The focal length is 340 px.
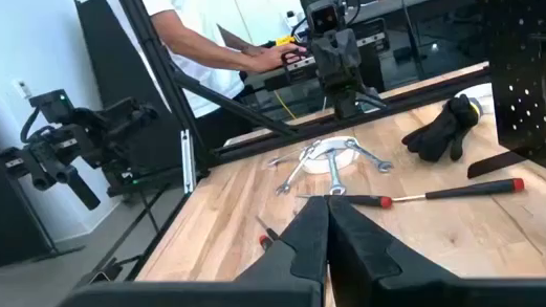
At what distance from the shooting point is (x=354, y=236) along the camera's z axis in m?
0.075

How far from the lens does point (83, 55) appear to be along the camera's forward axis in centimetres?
301.7

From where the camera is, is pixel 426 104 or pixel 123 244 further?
pixel 123 244

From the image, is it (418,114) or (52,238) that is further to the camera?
(52,238)

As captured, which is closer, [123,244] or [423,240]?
[423,240]

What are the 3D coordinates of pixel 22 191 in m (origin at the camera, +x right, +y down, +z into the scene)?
(-1.779, 0.269, 2.531)

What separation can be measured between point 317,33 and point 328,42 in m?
0.046

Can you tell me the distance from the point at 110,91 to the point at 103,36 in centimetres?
45.6

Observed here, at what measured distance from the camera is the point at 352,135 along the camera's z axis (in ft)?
2.328

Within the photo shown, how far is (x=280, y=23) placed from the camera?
290.7cm

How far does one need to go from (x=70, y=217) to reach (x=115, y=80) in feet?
3.795

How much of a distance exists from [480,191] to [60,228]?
3069 mm

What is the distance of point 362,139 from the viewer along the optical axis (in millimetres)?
674

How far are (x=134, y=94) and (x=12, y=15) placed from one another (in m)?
0.958

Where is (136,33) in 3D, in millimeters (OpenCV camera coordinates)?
(-283, -252, 724)

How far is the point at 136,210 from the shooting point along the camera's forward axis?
2957 millimetres

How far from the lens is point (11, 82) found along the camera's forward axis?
248.9cm

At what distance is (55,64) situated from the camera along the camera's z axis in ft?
9.150

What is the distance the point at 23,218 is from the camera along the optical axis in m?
2.579

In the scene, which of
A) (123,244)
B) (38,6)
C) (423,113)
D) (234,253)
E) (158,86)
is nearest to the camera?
(234,253)

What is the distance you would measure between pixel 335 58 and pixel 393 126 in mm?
231

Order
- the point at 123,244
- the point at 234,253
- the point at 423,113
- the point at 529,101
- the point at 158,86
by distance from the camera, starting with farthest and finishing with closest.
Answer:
the point at 123,244
the point at 158,86
the point at 423,113
the point at 234,253
the point at 529,101

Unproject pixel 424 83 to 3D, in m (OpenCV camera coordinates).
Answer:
(0.392, -0.181, 0.844)
